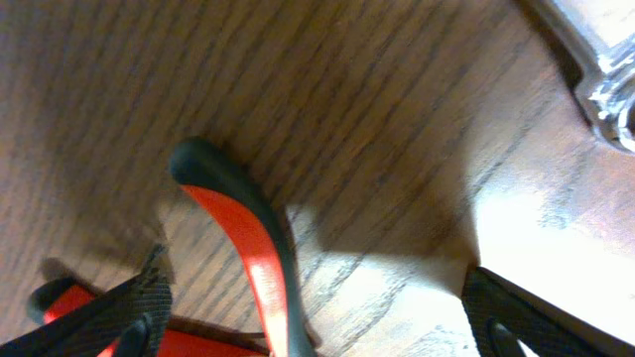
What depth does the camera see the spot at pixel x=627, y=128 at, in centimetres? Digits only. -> 6.9
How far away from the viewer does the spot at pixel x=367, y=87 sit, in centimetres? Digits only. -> 7.6
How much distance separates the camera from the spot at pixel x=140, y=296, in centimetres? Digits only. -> 8.0
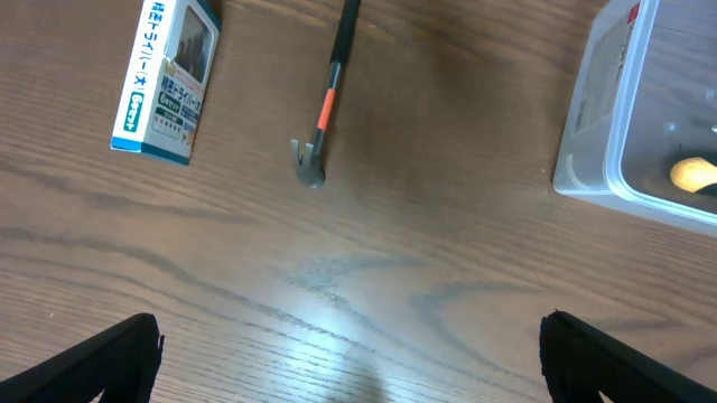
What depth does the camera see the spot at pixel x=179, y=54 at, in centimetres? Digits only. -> 26.5
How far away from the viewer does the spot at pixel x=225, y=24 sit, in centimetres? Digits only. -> 32.3
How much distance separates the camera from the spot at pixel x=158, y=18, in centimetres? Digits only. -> 24.5
